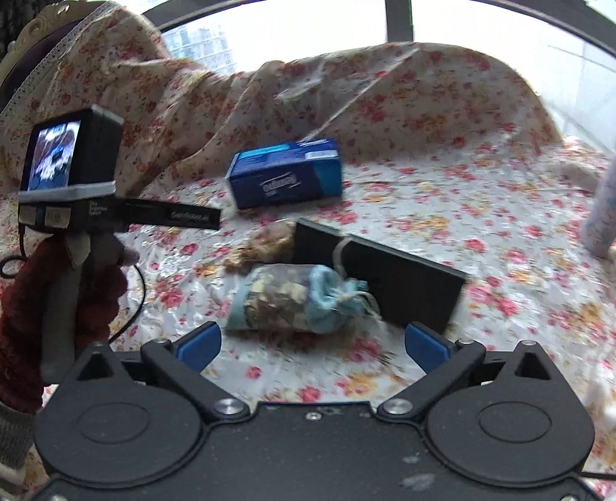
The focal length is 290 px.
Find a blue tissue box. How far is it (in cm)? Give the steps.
Location: (289, 173)
Opposite edges: (227, 180), (341, 166)
Size in the image = √((341 - 227)² + (180 - 166)²) = 115 px
True size ≈ 15.5 cm
Depth = focal length × true size / size in the image = 290 × 15.5 / 115 = 39.1 cm
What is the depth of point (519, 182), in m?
0.391
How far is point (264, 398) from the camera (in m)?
0.216
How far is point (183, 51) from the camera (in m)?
0.630
